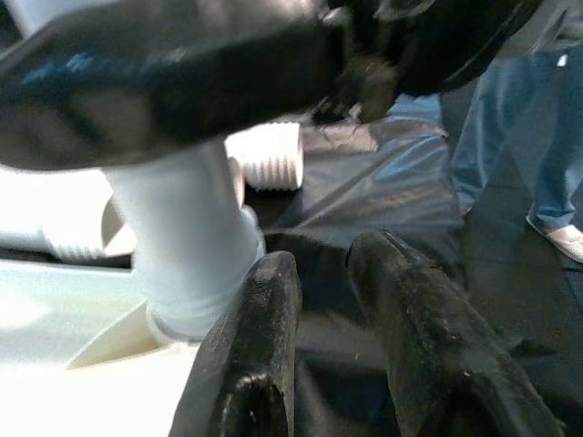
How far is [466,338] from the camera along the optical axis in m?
0.060

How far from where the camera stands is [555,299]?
34.93 inches

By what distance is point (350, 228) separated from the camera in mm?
215

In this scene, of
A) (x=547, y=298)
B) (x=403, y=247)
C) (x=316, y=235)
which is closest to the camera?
(x=403, y=247)

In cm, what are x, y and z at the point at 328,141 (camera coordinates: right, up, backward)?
(2.3, 6.0, -28.4)

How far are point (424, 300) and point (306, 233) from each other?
5.82 inches

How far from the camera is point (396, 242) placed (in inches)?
3.60

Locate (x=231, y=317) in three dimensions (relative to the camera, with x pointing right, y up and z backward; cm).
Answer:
(-1.2, -1.8, -6.7)

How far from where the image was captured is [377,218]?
223 mm

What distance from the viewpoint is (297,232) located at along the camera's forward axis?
21.4 cm

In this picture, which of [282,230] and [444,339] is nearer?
[444,339]

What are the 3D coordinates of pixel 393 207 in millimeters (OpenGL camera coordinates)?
(58, 8, -230)

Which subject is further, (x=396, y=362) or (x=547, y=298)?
(x=547, y=298)

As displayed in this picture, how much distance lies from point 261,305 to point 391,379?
0.029m

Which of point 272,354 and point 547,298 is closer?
point 272,354

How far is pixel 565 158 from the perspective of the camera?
0.889 metres

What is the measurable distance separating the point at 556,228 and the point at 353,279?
107.1cm

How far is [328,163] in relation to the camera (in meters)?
0.264

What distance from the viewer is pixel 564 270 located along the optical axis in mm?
922

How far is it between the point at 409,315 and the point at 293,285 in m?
0.029

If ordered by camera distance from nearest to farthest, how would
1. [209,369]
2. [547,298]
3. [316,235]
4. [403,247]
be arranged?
[209,369] < [403,247] < [316,235] < [547,298]

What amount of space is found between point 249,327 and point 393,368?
28mm
